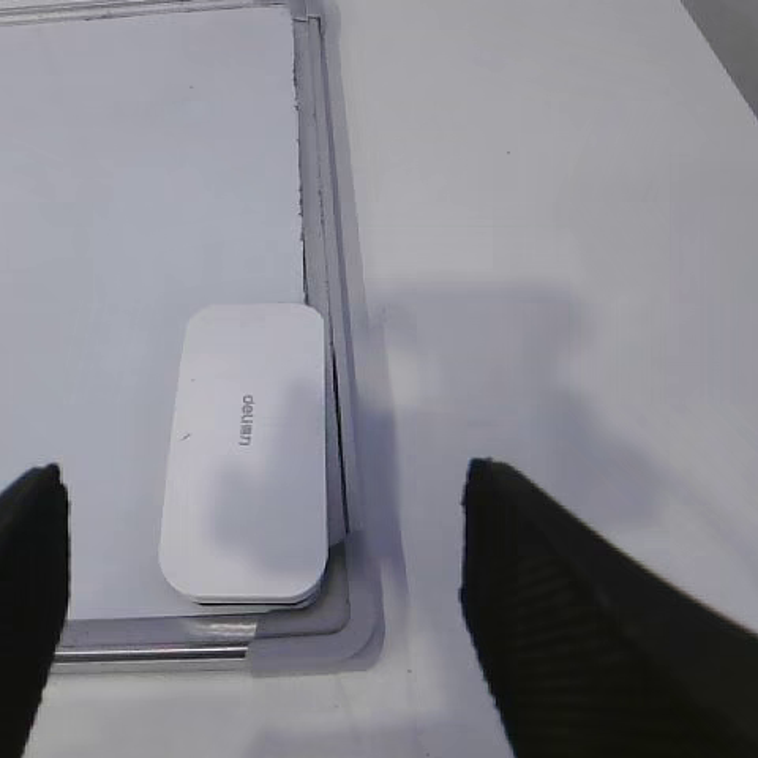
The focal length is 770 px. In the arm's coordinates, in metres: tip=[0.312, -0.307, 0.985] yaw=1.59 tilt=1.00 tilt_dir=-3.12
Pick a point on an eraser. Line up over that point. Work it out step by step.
Eraser: pixel (245, 452)
Where the gripper would land: (254, 702)
Gap right in the image ≈ -0.002 m
Gap up in the image ≈ 0.085 m
Image right, in the arm's axes = (cos(yaw), sin(yaw)) = (cos(1.59), sin(1.59)) = (-0.019, 1.000)
Image up, in the arm's axes = (-sin(yaw), cos(yaw)) = (-1.000, -0.019)
Move = gap right · image right + gap up · image up = -0.002 · (-0.019, 1.000) + 0.085 · (-1.000, -0.019) = (-0.085, -0.004) m
Target = tip + move = (0.312, -0.307) + (-0.085, -0.004) = (0.227, -0.311) m
Length of the move = √((-0.085)² + (-0.004)²) = 0.085 m
Already lined up (within 0.02 m)? 0.085 ≥ 0.02, so no
